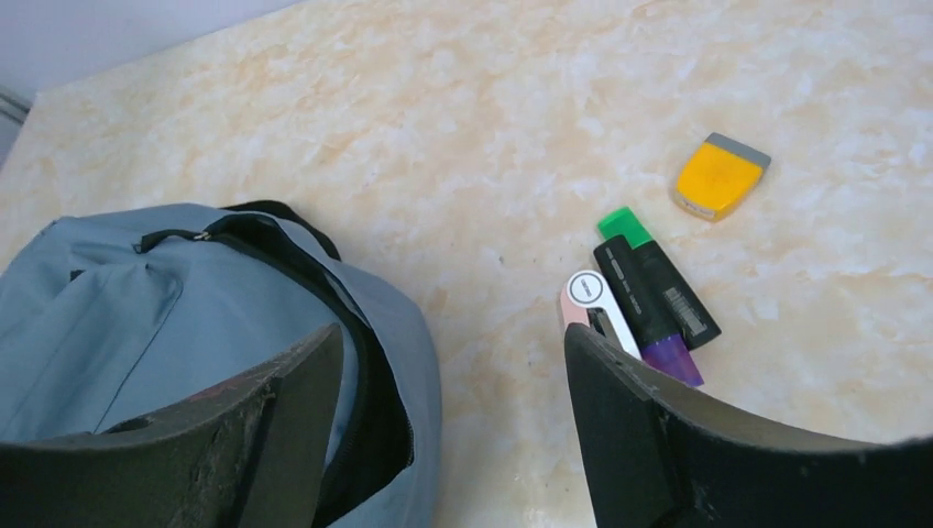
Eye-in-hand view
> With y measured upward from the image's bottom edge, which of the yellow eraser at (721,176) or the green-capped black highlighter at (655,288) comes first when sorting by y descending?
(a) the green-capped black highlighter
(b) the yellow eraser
b
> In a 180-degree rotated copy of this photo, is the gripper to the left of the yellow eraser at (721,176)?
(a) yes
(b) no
b
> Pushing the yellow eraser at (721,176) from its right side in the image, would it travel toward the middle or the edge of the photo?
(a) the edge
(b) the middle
b
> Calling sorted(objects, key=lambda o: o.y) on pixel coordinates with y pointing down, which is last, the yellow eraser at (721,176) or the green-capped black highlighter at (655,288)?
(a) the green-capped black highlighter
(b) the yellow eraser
a
